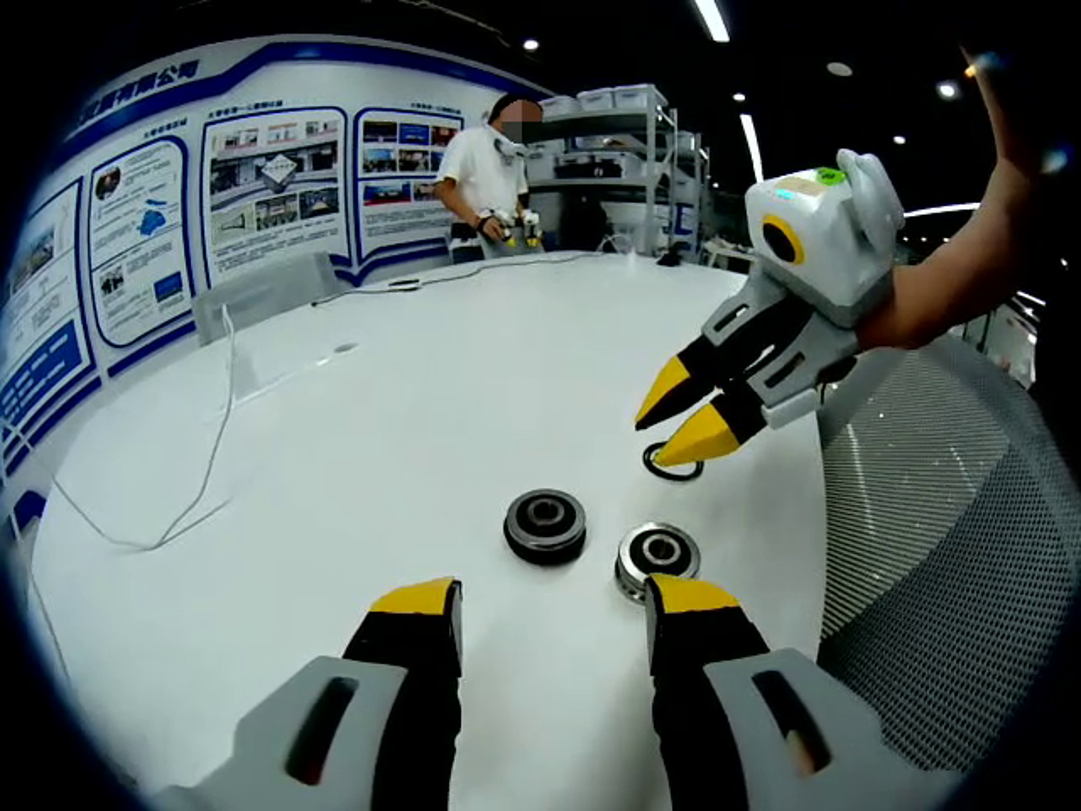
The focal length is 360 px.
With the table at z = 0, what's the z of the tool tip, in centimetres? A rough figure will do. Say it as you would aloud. five centimetres
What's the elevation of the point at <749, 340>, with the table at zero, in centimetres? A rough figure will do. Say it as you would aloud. ten centimetres
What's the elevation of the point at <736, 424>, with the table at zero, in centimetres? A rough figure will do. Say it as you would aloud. seven centimetres
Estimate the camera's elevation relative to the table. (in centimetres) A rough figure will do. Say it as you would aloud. sixteen centimetres
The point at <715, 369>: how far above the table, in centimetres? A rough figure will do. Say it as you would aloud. eight centimetres
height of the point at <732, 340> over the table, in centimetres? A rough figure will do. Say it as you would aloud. ten centimetres
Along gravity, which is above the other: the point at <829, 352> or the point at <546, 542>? the point at <829, 352>
